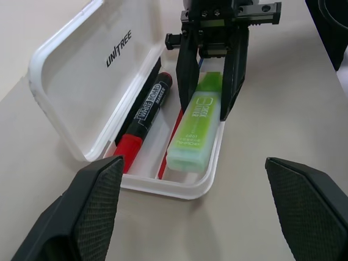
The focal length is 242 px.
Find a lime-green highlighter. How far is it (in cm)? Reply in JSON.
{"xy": [198, 122], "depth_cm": 16.2}
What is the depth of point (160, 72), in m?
0.291
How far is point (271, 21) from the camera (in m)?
0.175
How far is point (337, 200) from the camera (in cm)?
6.4
